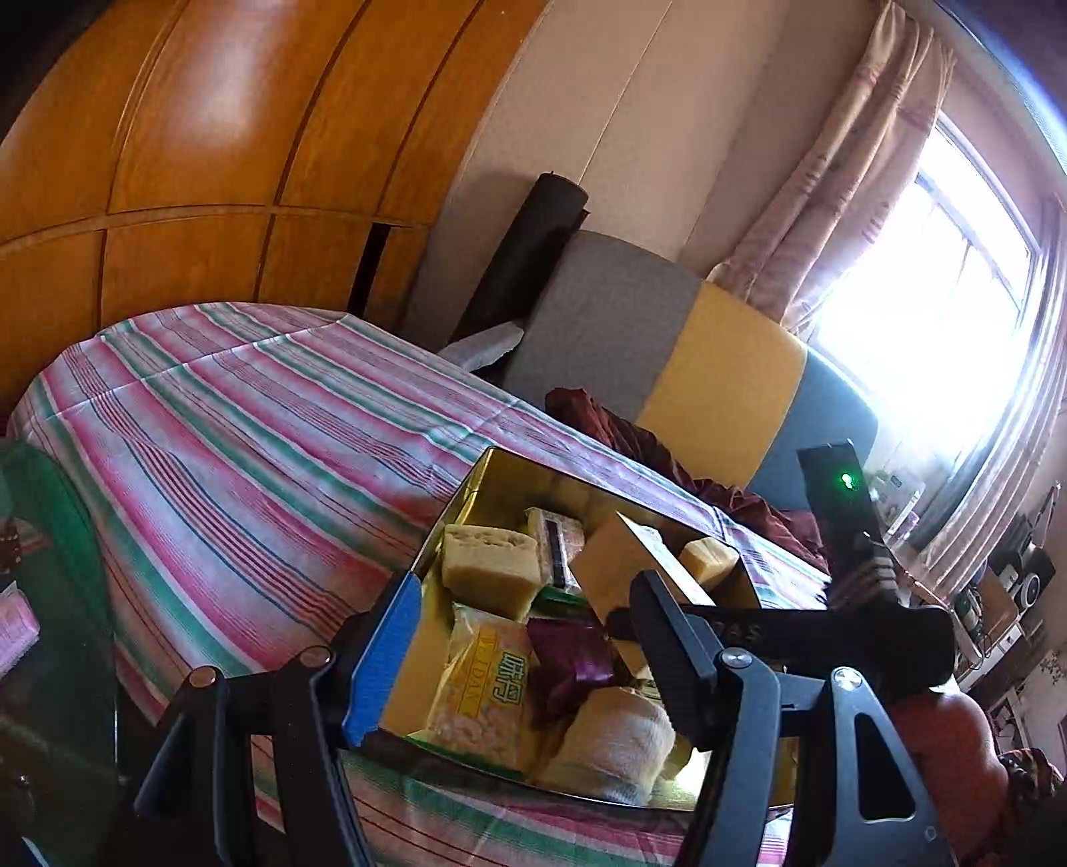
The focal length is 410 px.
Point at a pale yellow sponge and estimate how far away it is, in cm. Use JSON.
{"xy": [490, 567], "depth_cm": 26.1}
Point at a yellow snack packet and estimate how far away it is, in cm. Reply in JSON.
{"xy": [483, 694], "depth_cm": 18.7}
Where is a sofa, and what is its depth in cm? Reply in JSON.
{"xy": [667, 360], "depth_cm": 101.0}
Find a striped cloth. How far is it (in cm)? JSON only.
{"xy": [266, 427], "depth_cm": 33.7}
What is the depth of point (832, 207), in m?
0.770
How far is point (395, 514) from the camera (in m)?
0.322
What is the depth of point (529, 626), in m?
0.238
